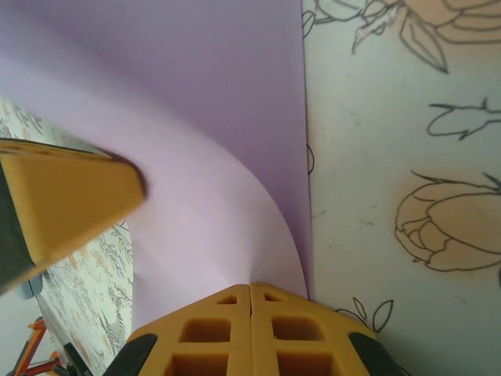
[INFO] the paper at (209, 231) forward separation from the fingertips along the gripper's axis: 1 cm
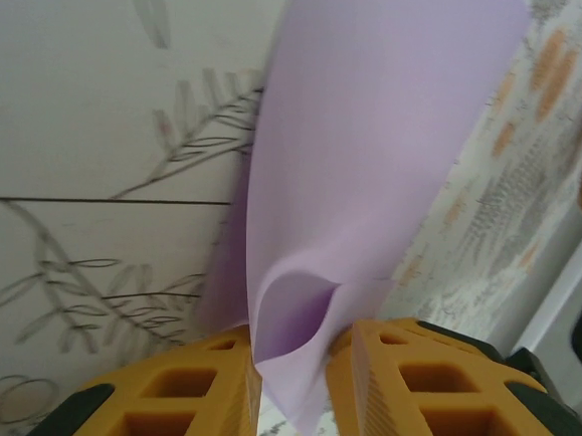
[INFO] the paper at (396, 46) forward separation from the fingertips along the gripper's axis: 3 cm
